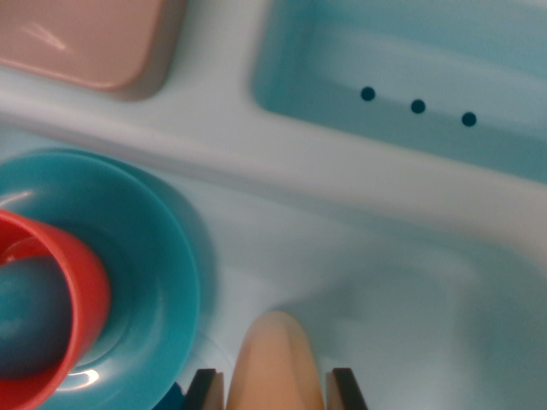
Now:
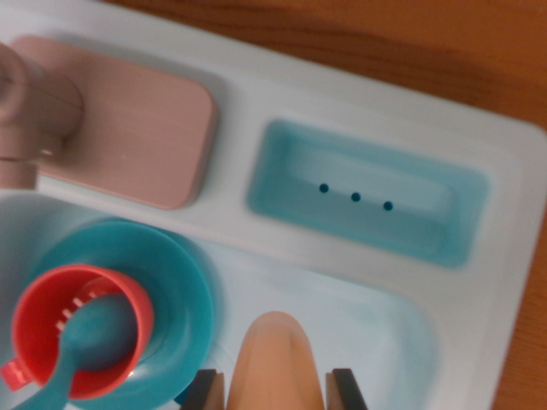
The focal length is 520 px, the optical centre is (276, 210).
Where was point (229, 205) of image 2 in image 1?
[218, 95]
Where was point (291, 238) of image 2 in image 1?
[325, 152]
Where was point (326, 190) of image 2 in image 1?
[371, 96]
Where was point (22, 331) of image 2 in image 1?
out of view
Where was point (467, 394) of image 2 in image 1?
out of view
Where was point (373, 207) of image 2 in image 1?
[445, 122]
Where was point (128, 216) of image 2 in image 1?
[45, 117]
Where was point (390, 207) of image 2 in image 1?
[472, 122]
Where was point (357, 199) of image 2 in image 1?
[420, 110]
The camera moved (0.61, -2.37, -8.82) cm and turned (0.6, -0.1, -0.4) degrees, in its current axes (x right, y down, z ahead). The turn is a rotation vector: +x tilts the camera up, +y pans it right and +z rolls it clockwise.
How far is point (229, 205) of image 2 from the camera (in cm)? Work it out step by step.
In image 1: (218, 95)
Lens distortion: small
Without the rotation = (218, 95) rotated by (-0.6, 0.1, 0.4) degrees = (220, 100)
Parallax in y = 100 − 205 = -105 px
Pixels from centre = 100 − 210 = -110 px
Depth = (focal length × move down − pixels from centre × move ahead) / parallax = (520 × (-2.37) − (-110) × (-8.82)) / (-105) = (-1232.4 − 970.2) / (-105) = -2202.6 / (-105) = 21.0 cm
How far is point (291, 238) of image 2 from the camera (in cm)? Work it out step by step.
In image 1: (325, 152)
Lens distortion: small
Without the rotation = (325, 152) rotated by (-0.6, 0.1, 0.4) degrees = (326, 158)
Parallax in y = 158 − 238 = -80 px
Pixels from centre = 158 − 210 = -52 px
Depth = (focal length × move down − pixels from centre × move ahead) / parallax = (520 × (-2.37) − (-52) × (-8.82)) / (-80) = (-1232.4 − 458.64) / (-80) = -1691.04 / (-80) = 21.1 cm
